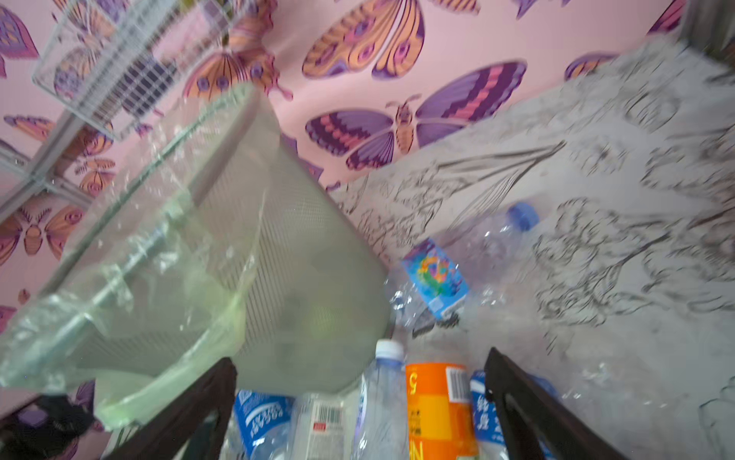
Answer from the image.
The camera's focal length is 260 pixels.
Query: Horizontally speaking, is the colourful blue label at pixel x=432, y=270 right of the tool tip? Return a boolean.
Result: true
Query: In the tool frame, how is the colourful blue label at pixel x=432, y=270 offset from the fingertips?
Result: right by 7.7 cm; down by 8.1 cm; forward by 17.3 cm
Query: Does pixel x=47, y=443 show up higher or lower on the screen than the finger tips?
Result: lower
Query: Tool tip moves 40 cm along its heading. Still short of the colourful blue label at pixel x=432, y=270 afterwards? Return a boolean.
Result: false
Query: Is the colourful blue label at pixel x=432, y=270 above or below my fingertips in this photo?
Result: above
